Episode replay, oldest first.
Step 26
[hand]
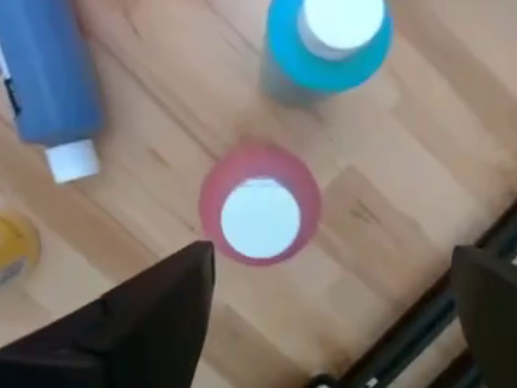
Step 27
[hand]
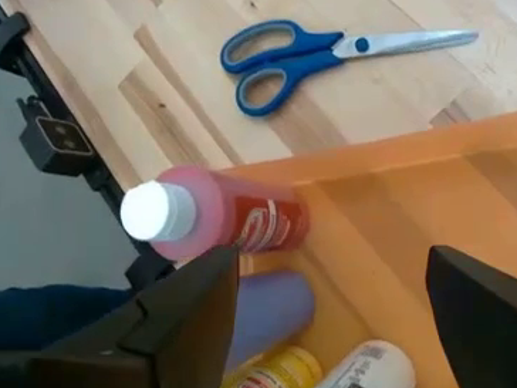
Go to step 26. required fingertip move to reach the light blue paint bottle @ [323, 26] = left by 0 centimetres, up by 5 centimetres, forward by 6 centimetres
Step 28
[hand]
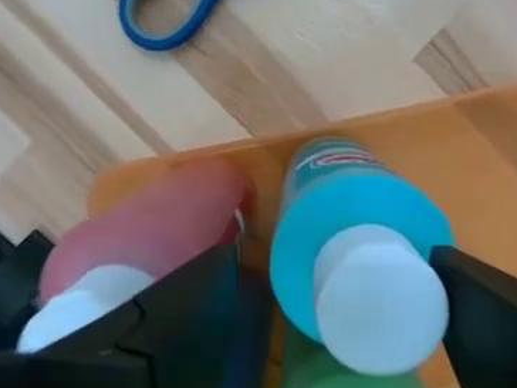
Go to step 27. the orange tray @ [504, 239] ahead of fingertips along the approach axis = 18 centimetres
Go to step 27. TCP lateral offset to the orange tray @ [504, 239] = right by 13 centimetres
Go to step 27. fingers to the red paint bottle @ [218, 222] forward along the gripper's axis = 11 centimetres
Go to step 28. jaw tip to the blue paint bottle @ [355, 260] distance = 2 centimetres
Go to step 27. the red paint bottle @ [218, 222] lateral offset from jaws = left by 5 centimetres
